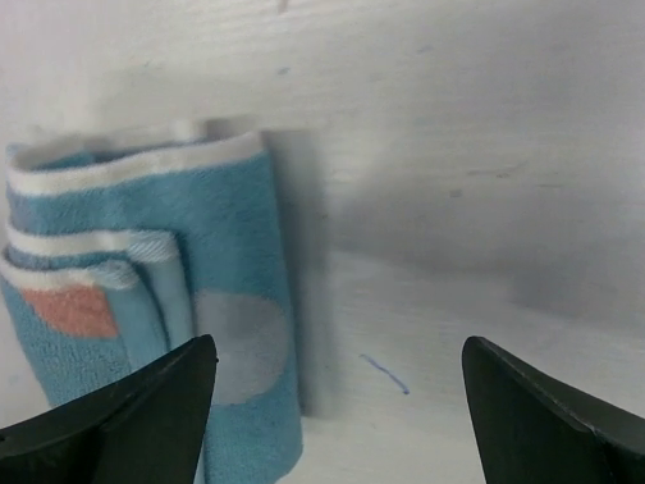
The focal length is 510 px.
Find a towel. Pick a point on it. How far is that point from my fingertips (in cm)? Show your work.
Where the fingertips would meet: pixel (338, 349), depth ~ 14.9 cm
Towel: pixel (143, 247), depth ~ 14.7 cm
Ahead = object depth - fingertip depth = 14.7 - 14.9 = -0.2 cm
Right of the fingertips ~ -5.7 cm
Down from the fingertips ~ -3.0 cm
Straight-line distance = sqrt(ahead**2 + right**2 + down**2) = sqrt((-0.2)**2 + (-5.7)**2 + (-3.0)**2) = 6.4 cm
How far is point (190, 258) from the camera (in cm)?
15.4
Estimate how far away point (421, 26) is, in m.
0.136
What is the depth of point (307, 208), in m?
0.177
